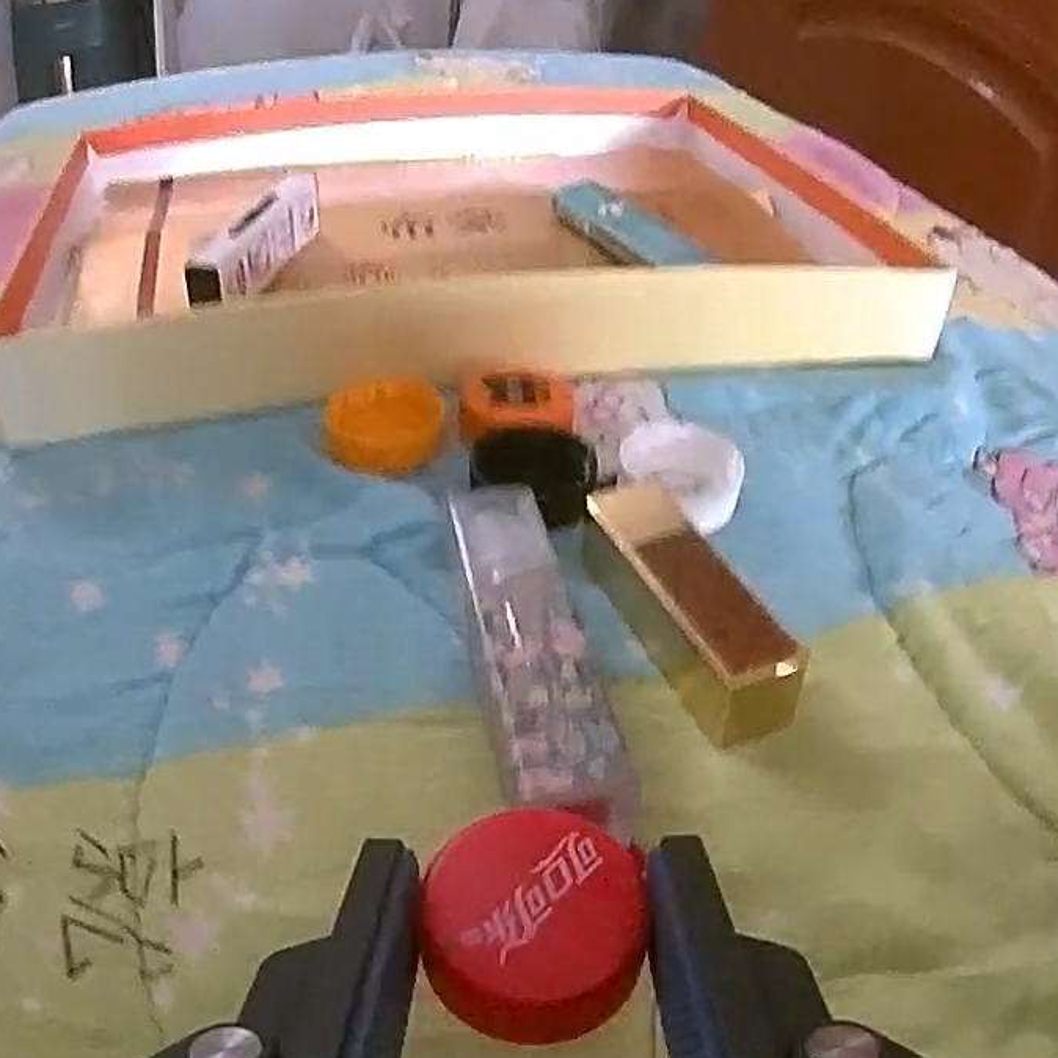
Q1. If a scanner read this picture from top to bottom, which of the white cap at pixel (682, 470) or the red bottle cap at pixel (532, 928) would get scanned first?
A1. the white cap

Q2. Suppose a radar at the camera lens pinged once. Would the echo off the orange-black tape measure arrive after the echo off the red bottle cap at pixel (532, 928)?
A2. yes

